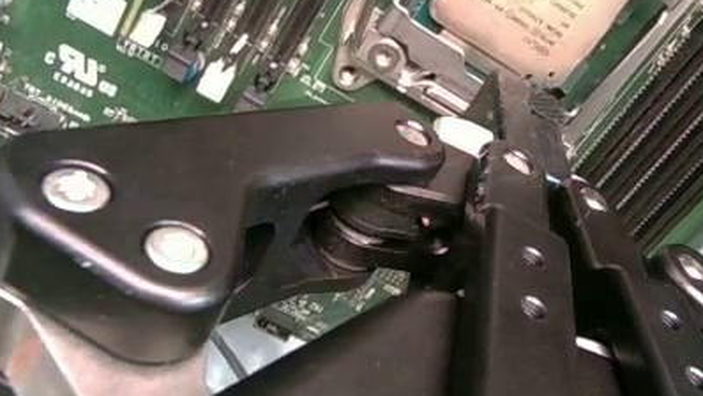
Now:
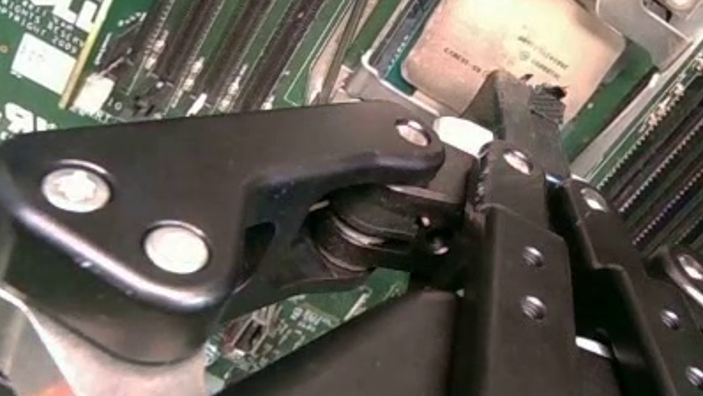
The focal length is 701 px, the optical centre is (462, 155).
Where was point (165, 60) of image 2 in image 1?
[209, 2]
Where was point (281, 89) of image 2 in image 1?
[317, 30]
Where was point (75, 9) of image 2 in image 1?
out of view
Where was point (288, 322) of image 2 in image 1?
hidden
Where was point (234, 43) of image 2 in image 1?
out of view
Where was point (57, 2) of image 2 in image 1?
out of view
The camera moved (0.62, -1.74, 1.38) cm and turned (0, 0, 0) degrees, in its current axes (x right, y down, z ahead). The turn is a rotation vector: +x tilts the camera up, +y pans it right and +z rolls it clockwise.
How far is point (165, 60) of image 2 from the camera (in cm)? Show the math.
Match in image 1: (209, 2)
Lens distortion: small
Without the rotation = (209, 2) rotated by (0, 0, 0) degrees = (209, 2)
Disparity in y = 2 - 60 = -58 px
Pixels from centre = 2 - 155 = -153 px
Depth = (focal length * move down - pixels from centre * move ahead) / disparity = (701 * (-1.74) - (-153) * 1.38) / (-58) = (-1219.74 - (-211.14)) / (-58) = -1008.6 / (-58) = 17.4 cm
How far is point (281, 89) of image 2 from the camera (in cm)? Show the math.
Match in image 1: (317, 30)
Lens distortion: small
Without the rotation = (317, 30) rotated by (0, 0, 0) degrees = (317, 30)
Disparity in y = 30 - 89 = -59 px
Pixels from centre = 30 - 155 = -125 px
Depth = (focal length * move down - pixels from centre * move ahead) / disparity = (701 * (-1.74) - (-125) * 1.38) / (-59) = (-1219.74 - (-172.5)) / (-59) = -1047.24 / (-59) = 17.7 cm
